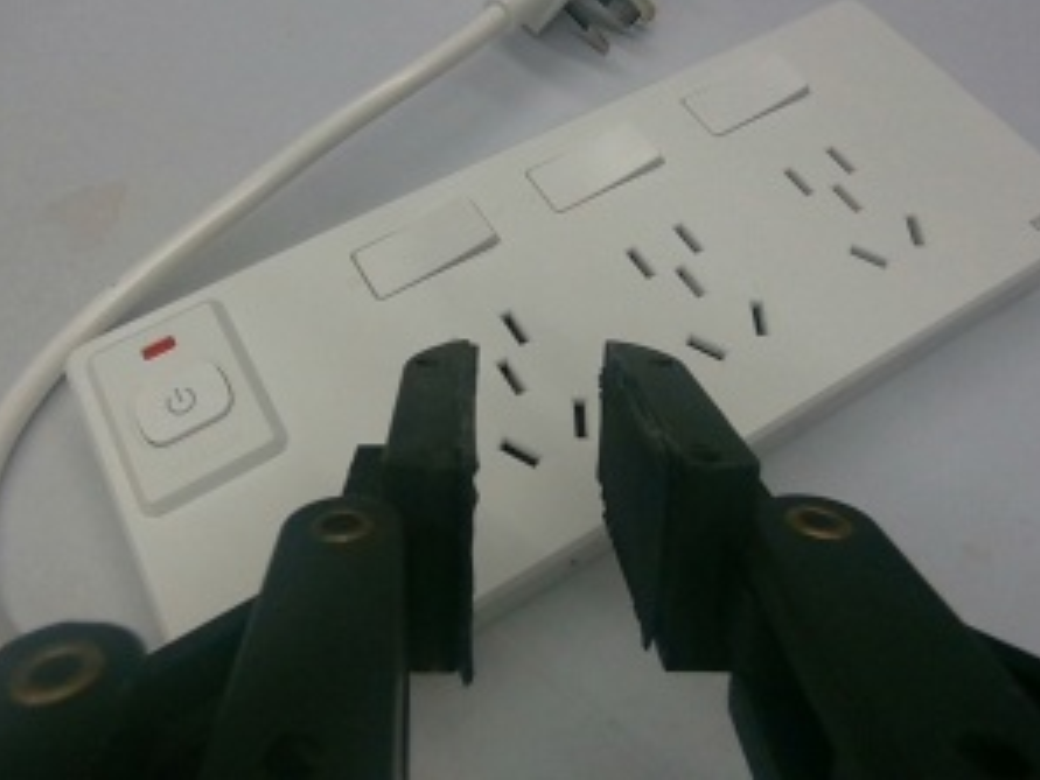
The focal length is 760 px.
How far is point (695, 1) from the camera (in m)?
0.235
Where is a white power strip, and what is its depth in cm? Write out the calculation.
Position in the image: (775, 222)
Edges: (133, 548), (1021, 140)
Apparent size = √((1021 - 133)² + (548 - 140)²) = 977 px
Real size ≈ 21.1 cm
Distance = focal length × real size / apparent size = 760 × 21.1 / 977 = 16.4 cm
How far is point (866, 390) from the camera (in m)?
0.168
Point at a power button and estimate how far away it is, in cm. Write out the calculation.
Position in the image: (187, 400)
Edges: (137, 424), (225, 380)
Apparent size = √((225 - 137)² + (424 - 380)²) = 98 px
Real size ≈ 1.8 cm
Distance = focal length × real size / apparent size = 760 × 1.8 / 98 = 14.0 cm
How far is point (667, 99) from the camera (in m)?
0.183
